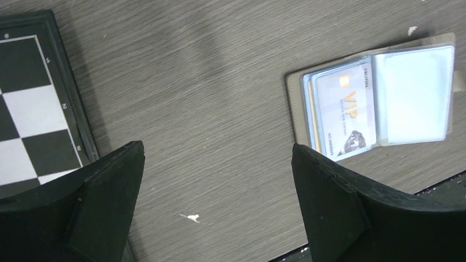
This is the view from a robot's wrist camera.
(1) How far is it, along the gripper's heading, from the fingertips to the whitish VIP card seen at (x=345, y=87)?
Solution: roughly 10.5 cm
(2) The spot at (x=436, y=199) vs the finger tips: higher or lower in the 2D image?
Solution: lower
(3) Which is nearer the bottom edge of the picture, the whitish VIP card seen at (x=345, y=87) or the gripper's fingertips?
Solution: the gripper's fingertips
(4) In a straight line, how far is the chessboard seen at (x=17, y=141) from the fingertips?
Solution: roughly 17.1 cm
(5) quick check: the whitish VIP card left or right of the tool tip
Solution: right
